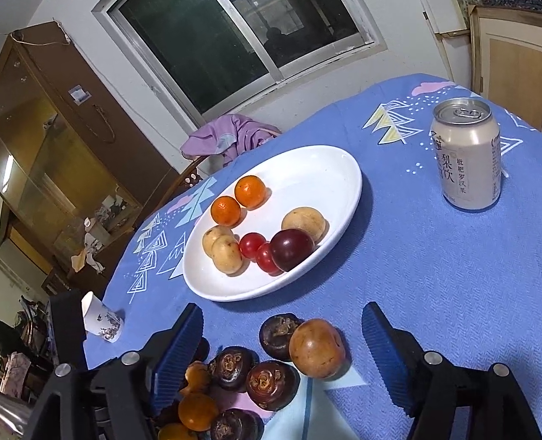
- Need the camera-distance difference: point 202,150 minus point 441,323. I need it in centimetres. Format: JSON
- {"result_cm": 99.8}
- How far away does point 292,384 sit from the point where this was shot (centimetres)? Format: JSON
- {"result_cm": 16.7}
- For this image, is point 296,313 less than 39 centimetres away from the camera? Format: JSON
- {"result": true}
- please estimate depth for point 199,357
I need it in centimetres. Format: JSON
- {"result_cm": 23.5}
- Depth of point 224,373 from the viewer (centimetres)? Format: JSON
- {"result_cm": 19.2}
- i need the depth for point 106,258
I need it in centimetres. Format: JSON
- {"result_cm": 124.6}
